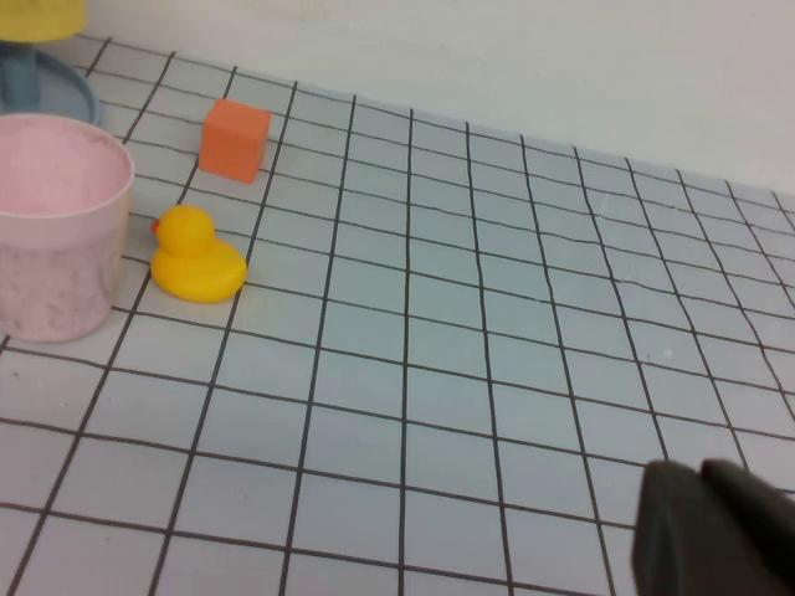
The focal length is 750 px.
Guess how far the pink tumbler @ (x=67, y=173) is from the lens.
Around 323 mm.
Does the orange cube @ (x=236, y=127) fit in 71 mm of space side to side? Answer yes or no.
Yes
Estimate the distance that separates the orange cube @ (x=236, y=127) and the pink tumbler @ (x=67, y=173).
Roughly 115 mm.
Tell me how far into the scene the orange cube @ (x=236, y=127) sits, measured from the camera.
That's 415 mm.
